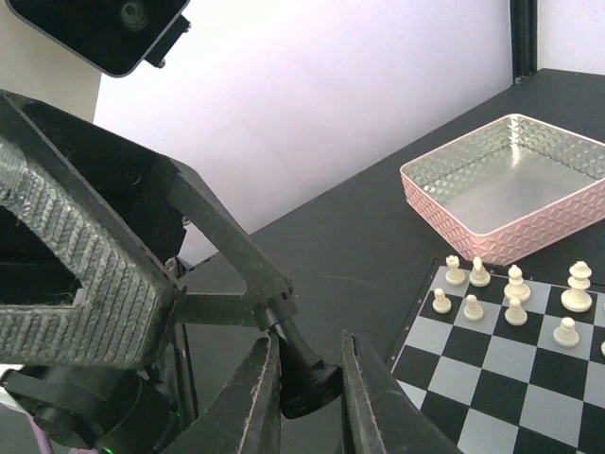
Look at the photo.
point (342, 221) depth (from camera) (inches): 20.5
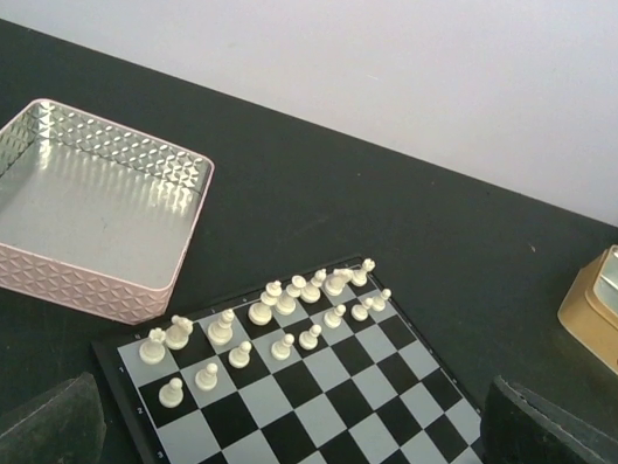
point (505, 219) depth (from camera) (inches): 28.1
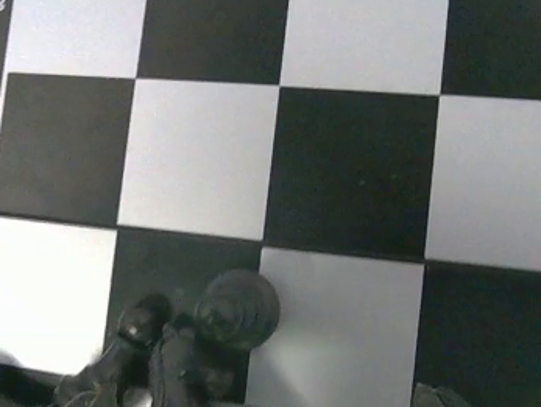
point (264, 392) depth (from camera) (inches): 4.7
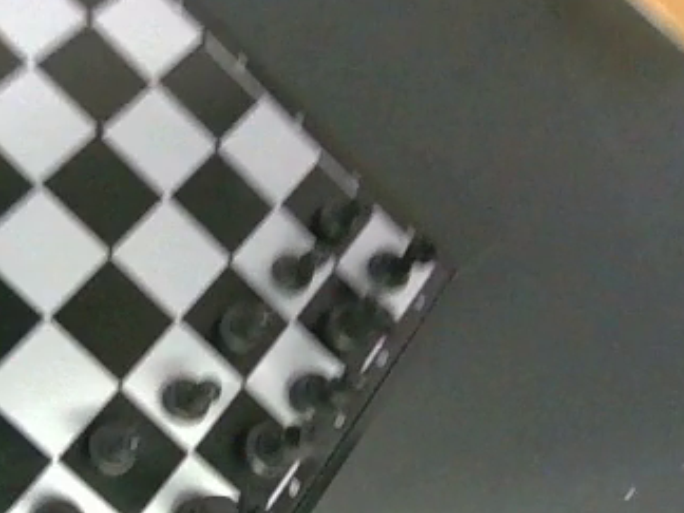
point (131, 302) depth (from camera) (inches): 10.5
